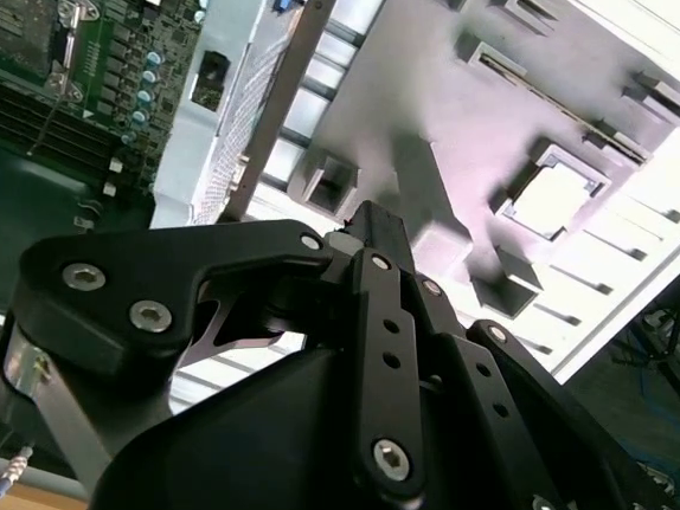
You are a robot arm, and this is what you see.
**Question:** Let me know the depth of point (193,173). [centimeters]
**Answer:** 18.3 cm

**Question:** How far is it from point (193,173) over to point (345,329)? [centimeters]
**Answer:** 11.4 cm

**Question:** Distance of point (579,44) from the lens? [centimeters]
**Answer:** 30.2 cm

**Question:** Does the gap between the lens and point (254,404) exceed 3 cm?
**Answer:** yes

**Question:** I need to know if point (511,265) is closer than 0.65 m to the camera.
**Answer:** yes

